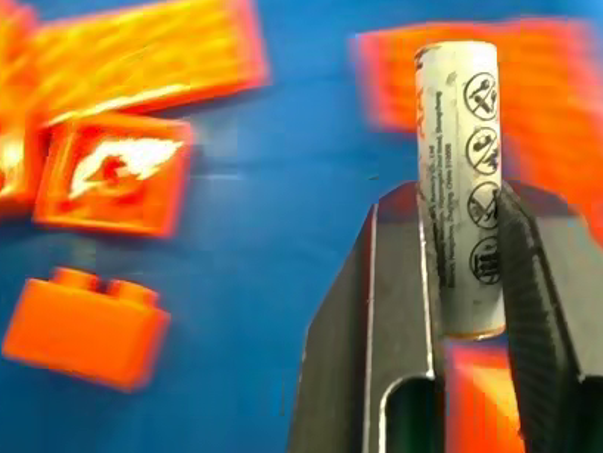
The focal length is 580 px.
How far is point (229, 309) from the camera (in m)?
0.14
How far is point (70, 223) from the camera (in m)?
0.14
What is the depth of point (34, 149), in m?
0.14
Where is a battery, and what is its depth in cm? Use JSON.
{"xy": [457, 189], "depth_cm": 9.3}
